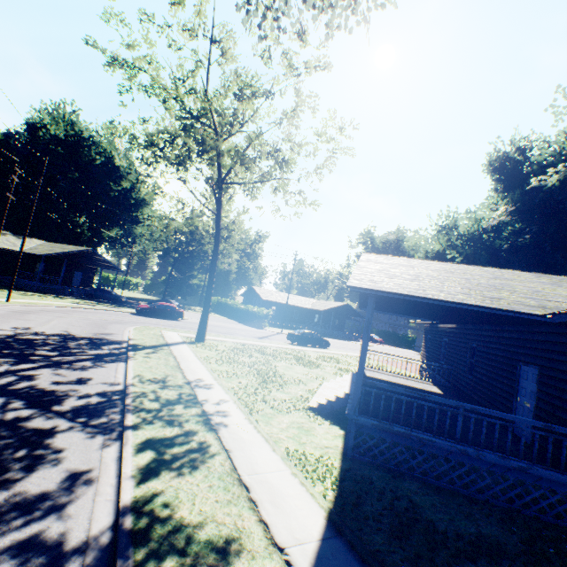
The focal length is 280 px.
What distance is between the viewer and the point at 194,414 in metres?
8.15

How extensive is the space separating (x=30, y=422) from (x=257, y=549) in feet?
19.2

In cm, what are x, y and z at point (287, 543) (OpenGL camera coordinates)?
(6, -392, -427)

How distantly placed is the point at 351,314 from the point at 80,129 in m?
58.0

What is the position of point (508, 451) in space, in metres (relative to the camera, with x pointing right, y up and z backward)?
(5.27, -3.94, -6.66)

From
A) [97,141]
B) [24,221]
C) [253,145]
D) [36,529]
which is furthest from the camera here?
[97,141]

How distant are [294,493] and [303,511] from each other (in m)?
0.46

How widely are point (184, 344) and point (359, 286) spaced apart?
14.2 m

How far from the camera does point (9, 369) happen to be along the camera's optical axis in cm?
907

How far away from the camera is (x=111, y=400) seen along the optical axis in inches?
325

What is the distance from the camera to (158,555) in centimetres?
370

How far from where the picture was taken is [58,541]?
12.3ft

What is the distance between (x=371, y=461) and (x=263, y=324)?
3618 cm

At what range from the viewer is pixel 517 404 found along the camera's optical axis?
30.0 feet

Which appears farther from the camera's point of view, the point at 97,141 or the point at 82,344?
the point at 97,141

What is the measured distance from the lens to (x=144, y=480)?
504cm

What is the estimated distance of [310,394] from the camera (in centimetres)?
1264

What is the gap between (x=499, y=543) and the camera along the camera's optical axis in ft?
17.1

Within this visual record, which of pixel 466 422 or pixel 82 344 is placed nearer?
pixel 466 422

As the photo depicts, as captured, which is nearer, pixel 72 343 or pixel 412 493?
pixel 412 493

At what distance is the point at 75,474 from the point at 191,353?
1095 centimetres

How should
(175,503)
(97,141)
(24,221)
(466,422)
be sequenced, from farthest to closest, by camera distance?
1. (97,141)
2. (24,221)
3. (466,422)
4. (175,503)

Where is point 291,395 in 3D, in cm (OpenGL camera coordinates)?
(32, -473, -1197)
